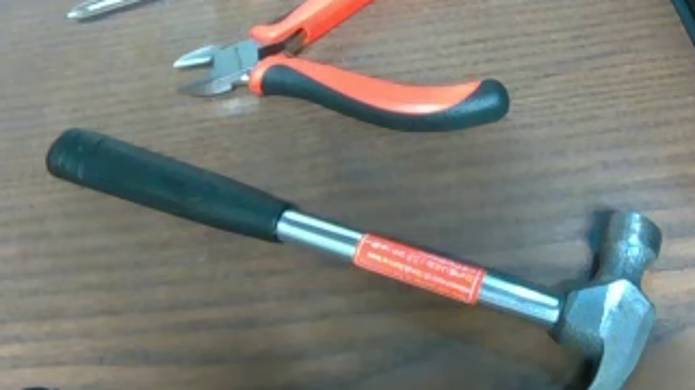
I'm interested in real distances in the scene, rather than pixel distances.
Going straight from the spot at pixel [40, 109] to the spot at pixel [626, 133] covers 19.4 centimetres.
Comparing the spot at pixel [356, 176] and the spot at pixel [40, 109], the more distant object is the spot at pixel [40, 109].
The distance from the camera to the spot at pixel [434, 68] is 23.2 centimetres.
